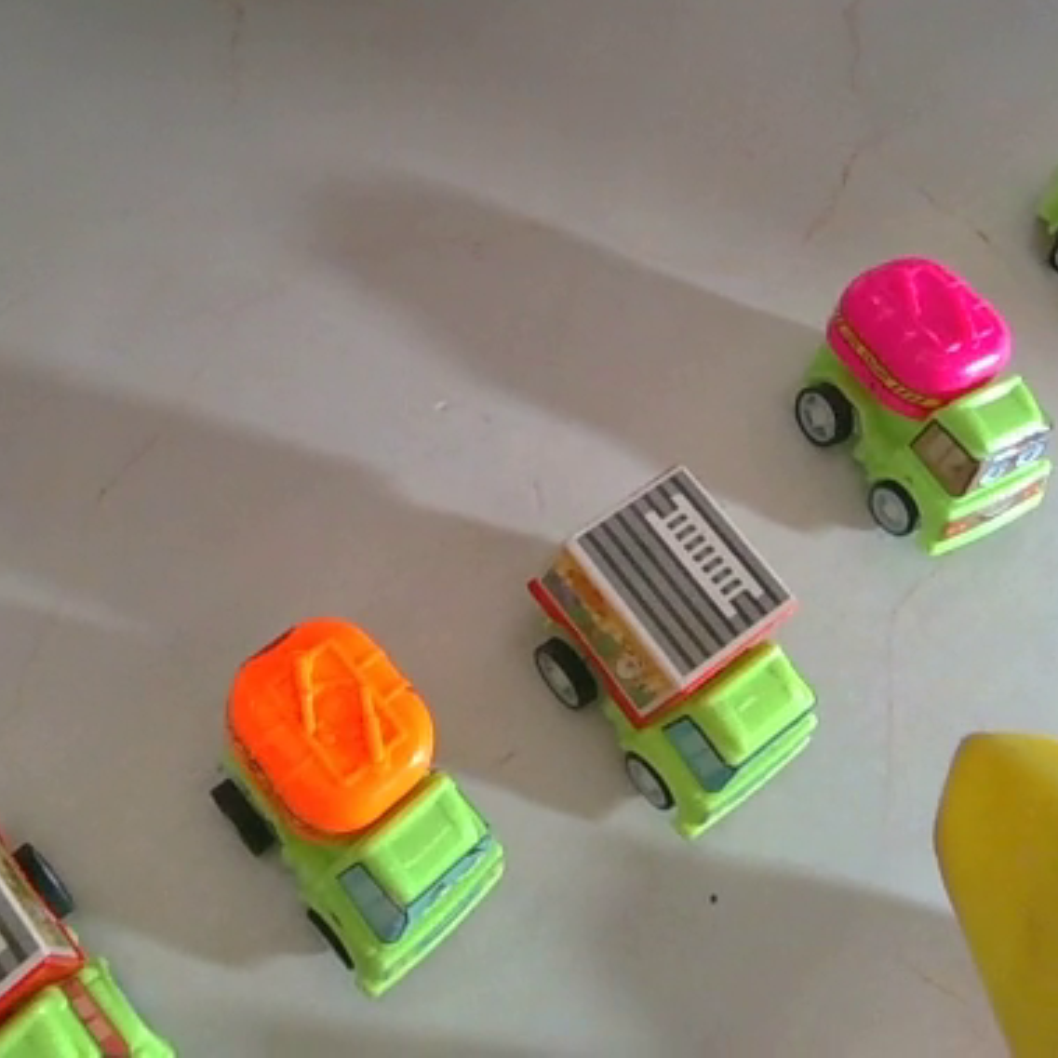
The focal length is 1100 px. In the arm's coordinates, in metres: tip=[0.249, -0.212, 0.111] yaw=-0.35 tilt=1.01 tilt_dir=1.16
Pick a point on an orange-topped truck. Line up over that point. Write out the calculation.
Orange-topped truck: pixel (333, 780)
Spot straight below the gripper: (342, 906)
Gap right in the image ≈ -0.002 m
Gap up in the image ≈ 0.014 m
Image right, in the arm's axes = (cos(yaw), sin(yaw)) = (cos(-0.35), sin(-0.35)) = (0.939, -0.343)
Image up, in the arm's axes = (-sin(yaw), cos(yaw)) = (0.343, 0.939)
Move = gap right × image right + gap up × image up = -0.002 × (0.939, -0.343) + 0.014 × (0.343, 0.939) = (0.003, 0.014) m
New position = tip + move = (0.249, -0.212) + (0.003, 0.014) = (0.252, -0.198) m
Length of the move = √(0.003² + 0.014²) = 0.014 m
Lined up to begin with (within 0.02 m)? 0.014 < 0.02, so yes
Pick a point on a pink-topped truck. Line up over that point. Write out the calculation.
Pink-topped truck: pixel (911, 381)
Spot straight below the gripper: (342, 906)
Gap right in the image ≈ 0.104 m
Gap up in the image ≈ 0.087 m
Image right, in the arm's axes = (cos(yaw), sin(yaw)) = (cos(-0.35), sin(-0.35)) = (0.939, -0.343)
Image up, in the arm's axes = (-sin(yaw), cos(yaw)) = (0.343, 0.939)
Move = gap right × image right + gap up × image up = 0.104 × (0.939, -0.343) + 0.087 × (0.343, 0.939) = (0.127, 0.046) m
New position = tip + move = (0.249, -0.212) + (0.127, 0.046) = (0.376, -0.166) m
Length of the move = √(0.127² + 0.046²) = 0.135 m
Lined up to begin with (within 0.02 m)? 0.135 ≥ 0.02, so no
